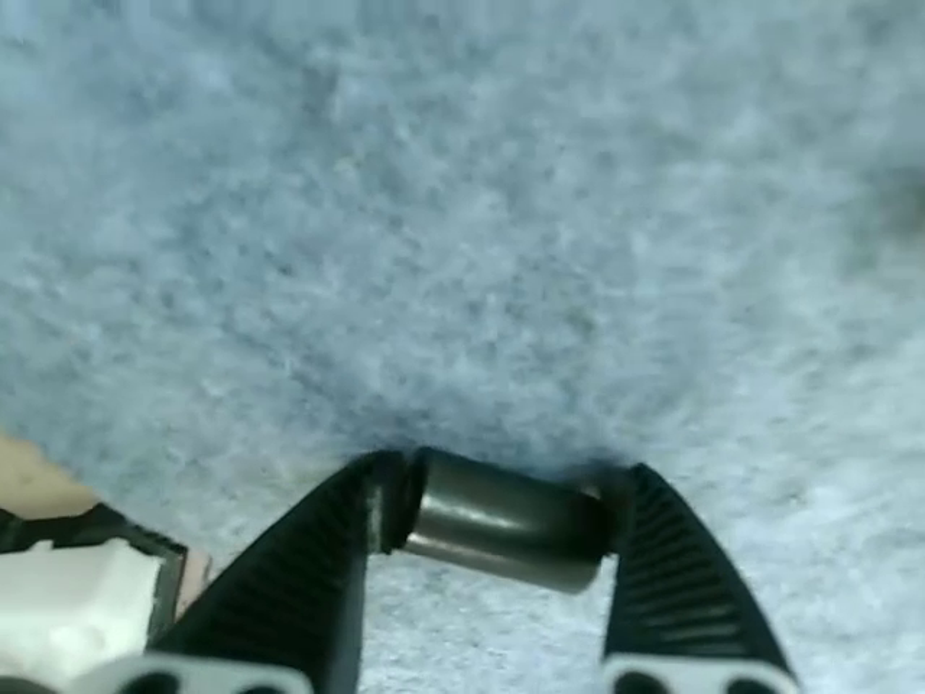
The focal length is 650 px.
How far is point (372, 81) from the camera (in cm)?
7.2
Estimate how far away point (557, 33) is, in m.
0.069
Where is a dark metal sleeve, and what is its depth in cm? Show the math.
Pixel: (486, 519)
Edge pixels: (492, 572), (518, 475)
Span in pixels = √((518 − 492)² + (572 − 475)²) = 100 px
Physical span ≈ 1.8 cm
Depth = focal length × physical span ÷ span in pixels = 650 × 1.8 ÷ 100 = 11.7 cm
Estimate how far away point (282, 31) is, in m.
0.068
